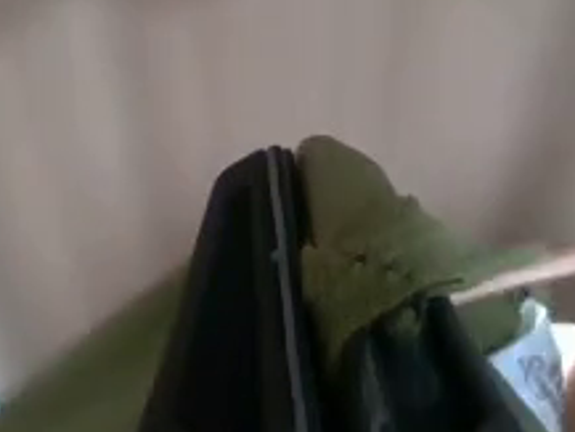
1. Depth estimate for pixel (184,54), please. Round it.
0.70 m
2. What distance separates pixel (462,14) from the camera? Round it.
0.78 m
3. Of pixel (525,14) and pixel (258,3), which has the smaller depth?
Pixel (258,3)
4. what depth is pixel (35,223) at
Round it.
0.76 m
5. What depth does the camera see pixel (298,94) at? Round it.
0.77 m
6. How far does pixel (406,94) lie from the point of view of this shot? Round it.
0.83 m
